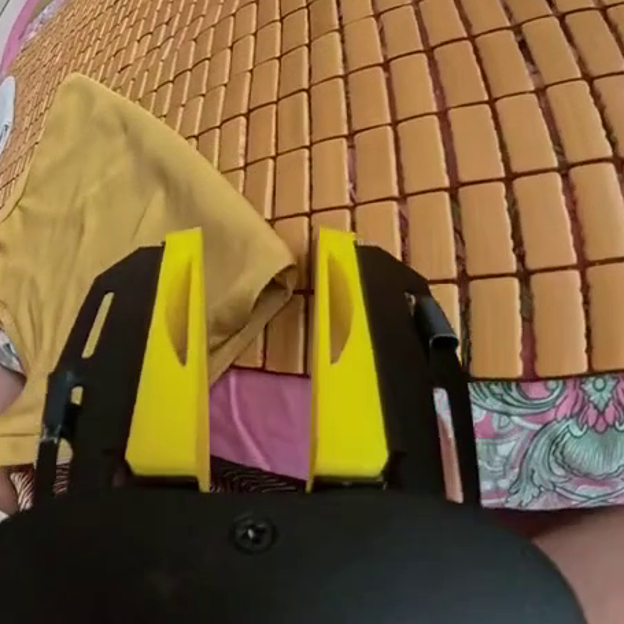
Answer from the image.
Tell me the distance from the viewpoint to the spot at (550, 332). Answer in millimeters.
128

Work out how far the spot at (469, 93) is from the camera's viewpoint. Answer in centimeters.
14.8

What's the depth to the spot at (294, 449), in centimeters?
17.6

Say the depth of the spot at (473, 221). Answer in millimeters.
146

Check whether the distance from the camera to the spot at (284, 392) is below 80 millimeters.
Nope.

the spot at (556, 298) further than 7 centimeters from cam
Yep.

